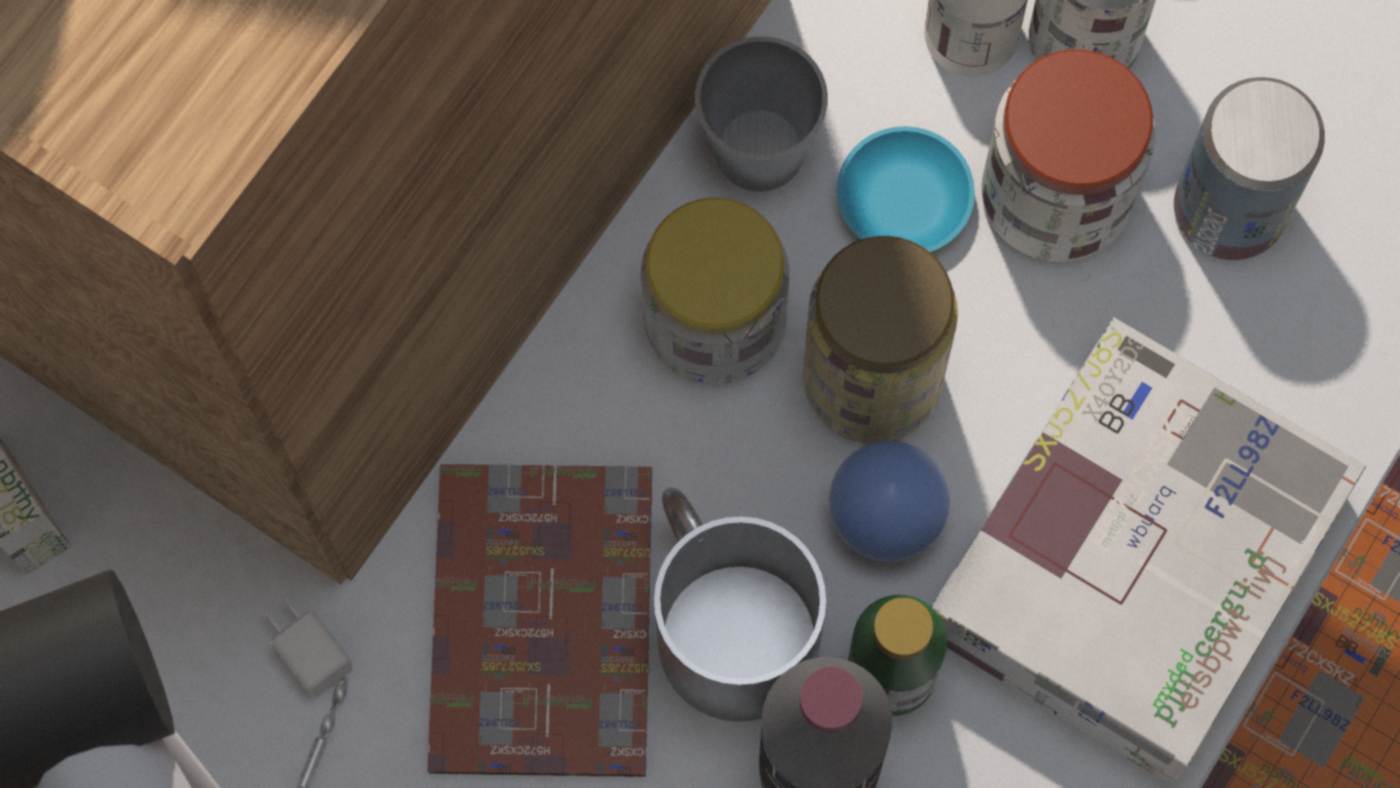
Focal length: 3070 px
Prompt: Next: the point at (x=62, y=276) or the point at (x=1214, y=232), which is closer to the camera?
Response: point at (x=62, y=276)

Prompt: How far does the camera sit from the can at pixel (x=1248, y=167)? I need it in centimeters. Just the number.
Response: 165

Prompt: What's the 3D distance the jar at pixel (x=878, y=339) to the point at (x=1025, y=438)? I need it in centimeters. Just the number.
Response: 17

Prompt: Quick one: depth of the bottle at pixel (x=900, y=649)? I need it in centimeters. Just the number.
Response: 158

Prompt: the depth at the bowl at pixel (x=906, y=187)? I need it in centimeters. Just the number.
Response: 177

